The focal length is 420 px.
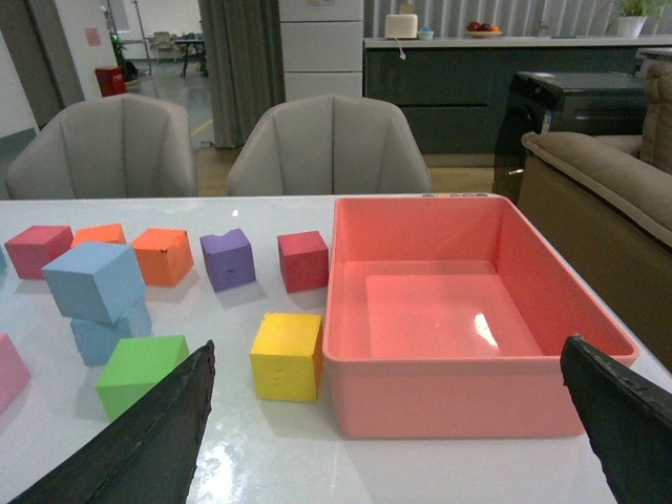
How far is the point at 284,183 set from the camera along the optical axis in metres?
1.070

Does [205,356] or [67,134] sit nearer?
[205,356]

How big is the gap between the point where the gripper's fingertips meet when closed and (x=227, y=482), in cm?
31.0

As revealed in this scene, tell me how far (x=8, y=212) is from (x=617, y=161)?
158.4cm

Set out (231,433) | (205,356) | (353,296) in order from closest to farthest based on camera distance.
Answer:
1. (205,356)
2. (231,433)
3. (353,296)

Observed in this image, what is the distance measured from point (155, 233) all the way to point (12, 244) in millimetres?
203

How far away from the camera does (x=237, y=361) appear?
0.464m

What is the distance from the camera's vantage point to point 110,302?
421 millimetres

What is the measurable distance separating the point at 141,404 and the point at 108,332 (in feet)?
1.378

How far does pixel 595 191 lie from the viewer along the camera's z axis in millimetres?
1264

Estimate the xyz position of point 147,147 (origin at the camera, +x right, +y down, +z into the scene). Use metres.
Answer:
(-0.474, -0.274, 1.041)

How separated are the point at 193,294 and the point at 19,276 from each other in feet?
0.921

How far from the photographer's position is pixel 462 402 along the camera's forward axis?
1.123 feet

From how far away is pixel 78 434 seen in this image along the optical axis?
1.270ft

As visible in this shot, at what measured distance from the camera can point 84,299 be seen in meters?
0.412

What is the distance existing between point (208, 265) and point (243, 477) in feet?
0.957

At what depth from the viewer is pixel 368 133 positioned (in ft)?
3.372

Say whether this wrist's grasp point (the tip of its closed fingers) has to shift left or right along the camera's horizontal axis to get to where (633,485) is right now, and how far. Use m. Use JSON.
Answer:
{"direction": "right", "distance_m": 0.048}

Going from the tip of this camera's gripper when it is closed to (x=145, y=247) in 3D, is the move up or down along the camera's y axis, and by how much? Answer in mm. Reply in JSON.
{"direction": "up", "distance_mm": 36}

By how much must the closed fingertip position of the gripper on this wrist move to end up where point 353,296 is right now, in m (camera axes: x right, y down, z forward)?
(0.014, 0.031, 0.464)

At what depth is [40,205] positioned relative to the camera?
2.885 feet

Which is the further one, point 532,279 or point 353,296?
point 353,296

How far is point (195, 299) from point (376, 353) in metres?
0.261

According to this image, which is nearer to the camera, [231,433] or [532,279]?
[231,433]

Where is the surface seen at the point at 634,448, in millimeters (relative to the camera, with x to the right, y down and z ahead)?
(56, 36, 77)

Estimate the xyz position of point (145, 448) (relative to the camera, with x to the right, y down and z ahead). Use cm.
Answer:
(-3.2, 3.3, 7.0)

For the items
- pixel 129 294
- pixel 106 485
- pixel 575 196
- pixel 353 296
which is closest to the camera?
pixel 106 485
